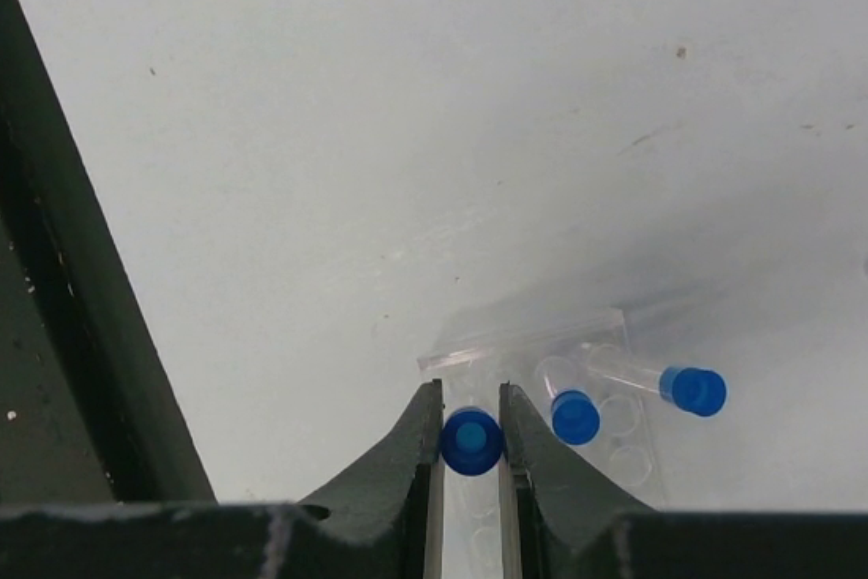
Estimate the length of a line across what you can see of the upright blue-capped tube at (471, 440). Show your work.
True size ≈ 1.4 cm
Endpoints: (471, 407), (471, 475)
Size in pixels = 475 − 407 = 68 px
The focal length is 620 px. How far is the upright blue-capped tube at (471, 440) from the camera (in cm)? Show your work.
Depth = focal length × true size ÷ size in pixels = 620 × 1.4 ÷ 68 = 12.8 cm
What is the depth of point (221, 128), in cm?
25.6
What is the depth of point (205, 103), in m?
0.256
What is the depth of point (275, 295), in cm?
26.0
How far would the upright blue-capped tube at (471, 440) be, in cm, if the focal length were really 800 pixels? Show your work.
Depth = focal length × true size ÷ size in pixels = 800 × 1.4 ÷ 68 = 16.5 cm
